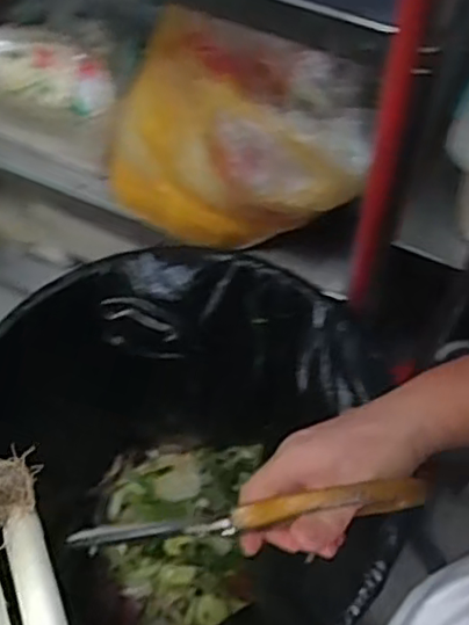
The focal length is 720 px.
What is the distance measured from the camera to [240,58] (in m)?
0.851

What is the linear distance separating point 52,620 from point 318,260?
2.283 ft

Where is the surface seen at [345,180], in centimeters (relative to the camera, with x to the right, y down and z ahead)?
(11.8, -14.1, 75.8)

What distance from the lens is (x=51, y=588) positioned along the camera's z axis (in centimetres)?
37.4

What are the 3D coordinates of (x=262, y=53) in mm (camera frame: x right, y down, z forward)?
(33, -302, 829)

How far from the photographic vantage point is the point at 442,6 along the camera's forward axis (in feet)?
1.783

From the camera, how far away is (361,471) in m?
0.402

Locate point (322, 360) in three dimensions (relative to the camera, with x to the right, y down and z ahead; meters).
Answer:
(0.099, 0.052, 0.806)

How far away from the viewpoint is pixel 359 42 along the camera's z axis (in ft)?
1.978

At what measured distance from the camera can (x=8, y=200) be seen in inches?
57.34

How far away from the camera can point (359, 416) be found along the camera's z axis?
429mm

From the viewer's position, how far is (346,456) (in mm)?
409

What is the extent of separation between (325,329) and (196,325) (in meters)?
0.156

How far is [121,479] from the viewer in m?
1.182

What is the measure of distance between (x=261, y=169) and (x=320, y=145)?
0.099 m
